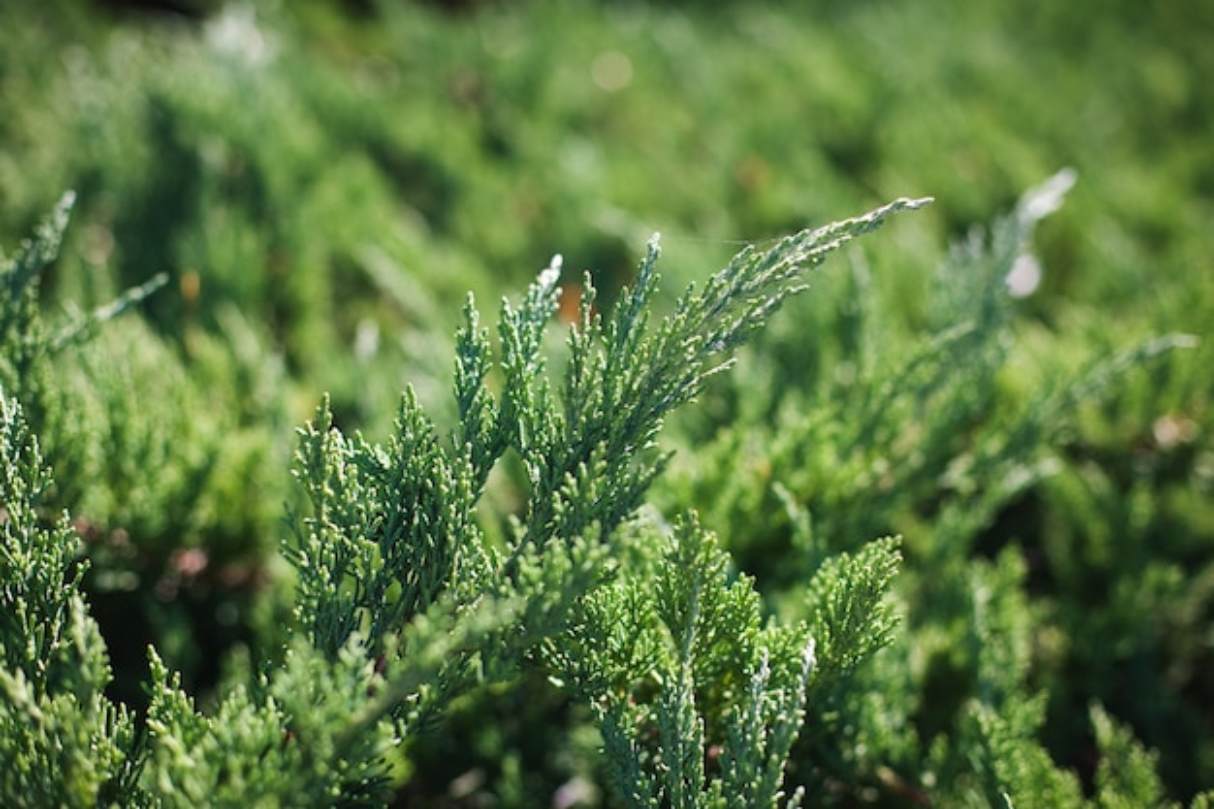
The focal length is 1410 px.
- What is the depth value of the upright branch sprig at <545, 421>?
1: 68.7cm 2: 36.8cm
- 2: 36.8cm
